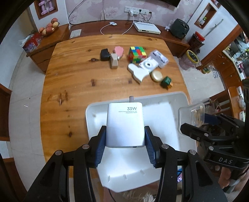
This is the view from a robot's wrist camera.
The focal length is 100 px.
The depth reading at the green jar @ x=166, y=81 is 32.9cm.
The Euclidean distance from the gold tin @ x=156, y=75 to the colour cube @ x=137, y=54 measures 11.3cm.
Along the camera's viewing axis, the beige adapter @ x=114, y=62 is 31.5cm out.
